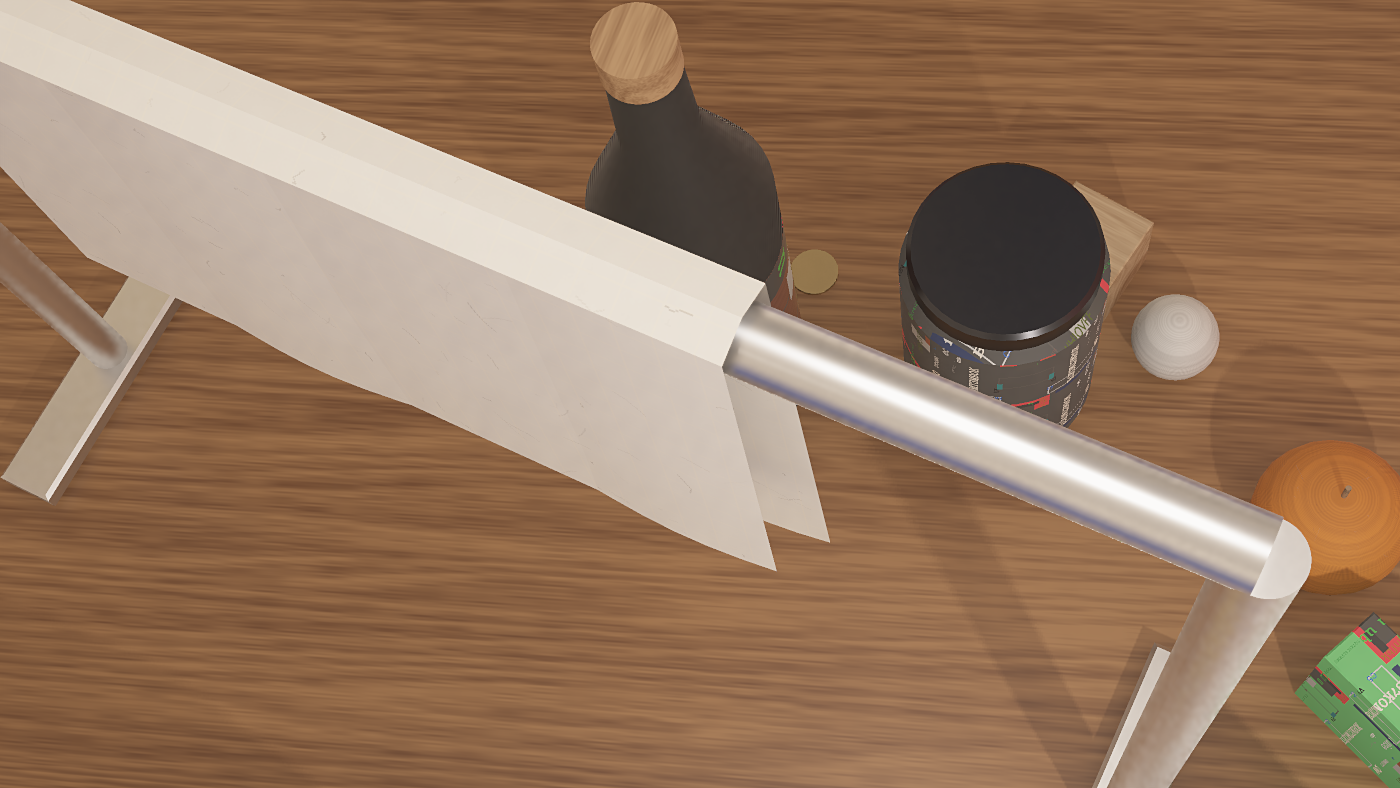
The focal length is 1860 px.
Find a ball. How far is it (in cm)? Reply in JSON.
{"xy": [1175, 337], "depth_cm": 84.6}
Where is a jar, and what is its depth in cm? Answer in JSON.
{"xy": [1007, 287], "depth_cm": 75.6}
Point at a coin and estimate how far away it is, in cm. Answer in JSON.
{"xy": [814, 272], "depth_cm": 92.0}
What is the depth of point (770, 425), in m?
0.559
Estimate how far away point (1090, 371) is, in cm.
83.6
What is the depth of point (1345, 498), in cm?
78.5
